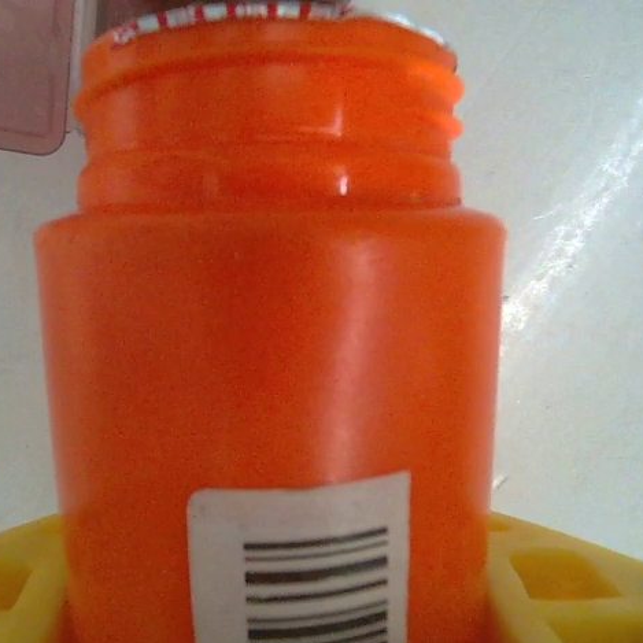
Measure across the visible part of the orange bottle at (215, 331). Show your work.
True span: about 5.2 cm
Edges: (44, 331), (496, 331)
Span in pixels = 496 - 44 = 452 px
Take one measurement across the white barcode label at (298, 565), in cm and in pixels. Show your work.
True span: about 2.3 cm
Edges: (189, 565), (407, 565)
Span in pixels = 407 - 189 = 218 px
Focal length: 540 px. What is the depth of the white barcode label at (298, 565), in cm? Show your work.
Depth = focal length * true span / span in pixels = 540 * 2.3 / 218 = 5.7 cm
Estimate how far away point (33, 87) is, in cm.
7.8
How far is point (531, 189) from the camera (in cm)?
10.6
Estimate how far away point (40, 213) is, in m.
0.11
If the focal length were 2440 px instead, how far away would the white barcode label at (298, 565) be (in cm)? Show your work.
Depth = focal length * true span / span in pixels = 2440 * 2.3 / 218 = 25.7 cm
